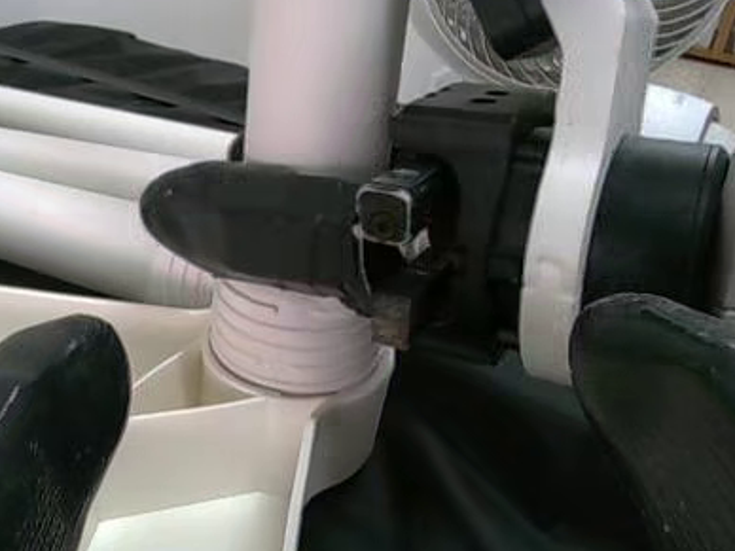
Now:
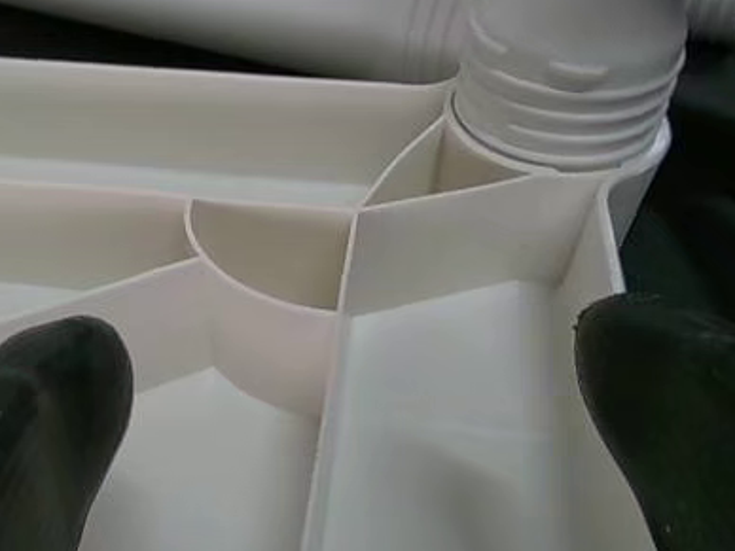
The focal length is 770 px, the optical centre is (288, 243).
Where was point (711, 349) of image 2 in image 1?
on the gripper
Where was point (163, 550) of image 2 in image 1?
out of view
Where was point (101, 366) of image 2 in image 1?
on the gripper
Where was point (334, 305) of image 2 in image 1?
out of view
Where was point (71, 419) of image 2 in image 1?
on the gripper
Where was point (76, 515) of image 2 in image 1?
on the gripper
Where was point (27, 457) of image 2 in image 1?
on the gripper
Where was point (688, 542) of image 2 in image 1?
on the gripper
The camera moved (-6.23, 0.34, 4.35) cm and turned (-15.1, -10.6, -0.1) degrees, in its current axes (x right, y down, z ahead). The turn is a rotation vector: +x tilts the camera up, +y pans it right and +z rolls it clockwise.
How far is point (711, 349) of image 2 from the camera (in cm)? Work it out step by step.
Same point in image 1: it moves with the camera, so can't triangulate
Depth ≈ 7.8 cm
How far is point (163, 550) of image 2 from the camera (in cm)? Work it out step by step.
Same point in image 1: out of view, so can't triangulate
Depth ≈ 13.7 cm
